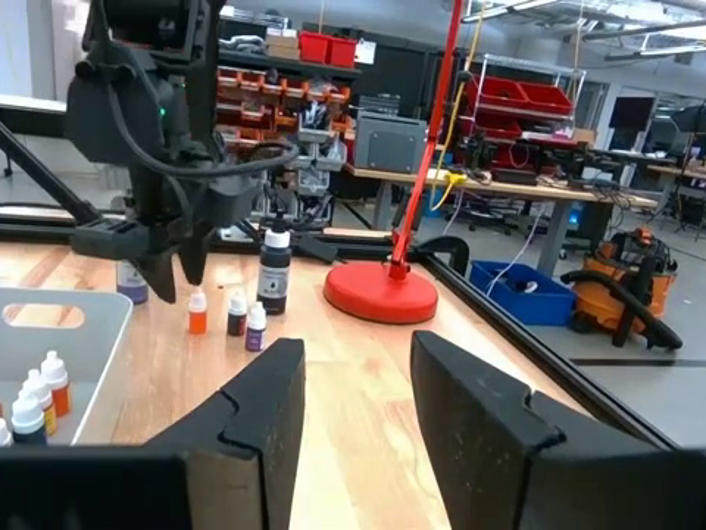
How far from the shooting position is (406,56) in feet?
16.128

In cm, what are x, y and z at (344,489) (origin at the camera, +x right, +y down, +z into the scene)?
(-0.6, 14.7, 30.9)

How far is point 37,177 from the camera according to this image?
60.2 centimetres

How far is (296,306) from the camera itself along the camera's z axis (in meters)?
0.564

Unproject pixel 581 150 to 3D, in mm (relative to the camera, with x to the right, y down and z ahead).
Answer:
(1719, -862, 3736)

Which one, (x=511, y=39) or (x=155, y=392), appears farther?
(x=511, y=39)

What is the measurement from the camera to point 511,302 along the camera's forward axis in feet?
9.041

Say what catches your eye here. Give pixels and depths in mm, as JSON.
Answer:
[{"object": "tray", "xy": [91, 318], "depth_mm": 355}]

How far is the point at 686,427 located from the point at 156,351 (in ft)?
7.633

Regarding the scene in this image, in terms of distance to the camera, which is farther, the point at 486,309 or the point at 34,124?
the point at 34,124

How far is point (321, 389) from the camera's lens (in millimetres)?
411

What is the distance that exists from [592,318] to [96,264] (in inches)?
114.19

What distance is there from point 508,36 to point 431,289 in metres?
5.527

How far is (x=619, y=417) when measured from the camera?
42.9 cm

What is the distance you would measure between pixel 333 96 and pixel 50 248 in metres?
1.843

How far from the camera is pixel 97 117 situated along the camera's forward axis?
0.289 metres

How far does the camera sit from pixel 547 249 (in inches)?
126.43

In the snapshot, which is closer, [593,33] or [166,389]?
[166,389]
